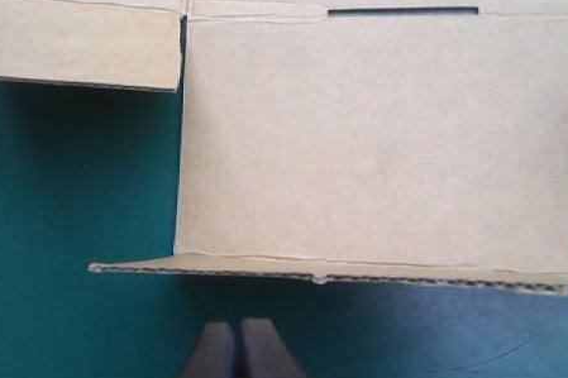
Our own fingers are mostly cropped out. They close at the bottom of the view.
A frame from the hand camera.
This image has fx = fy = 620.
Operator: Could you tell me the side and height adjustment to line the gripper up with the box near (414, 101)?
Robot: 7.4cm right / 2.1cm up
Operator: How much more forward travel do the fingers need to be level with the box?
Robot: 15.0cm
